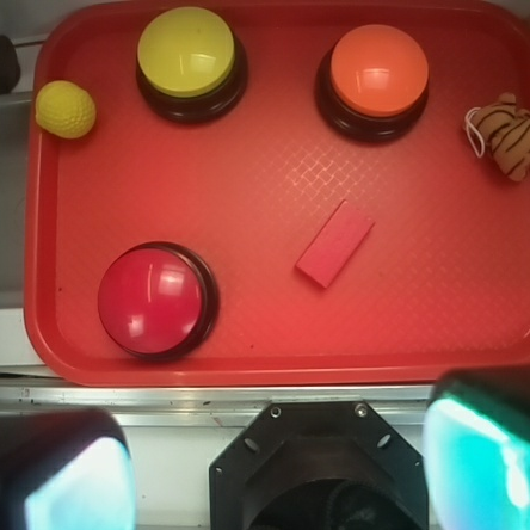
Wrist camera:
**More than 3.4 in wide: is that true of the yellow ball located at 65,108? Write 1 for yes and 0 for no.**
0

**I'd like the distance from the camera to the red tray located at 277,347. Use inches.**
12 in or so.

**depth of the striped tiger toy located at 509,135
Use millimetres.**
Approximately 271 mm.

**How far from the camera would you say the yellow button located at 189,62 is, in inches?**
About 11 in from the camera.

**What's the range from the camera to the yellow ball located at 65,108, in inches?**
It's 11 in away.

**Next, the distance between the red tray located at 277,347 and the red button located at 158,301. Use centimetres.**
Best guess: 9 cm.

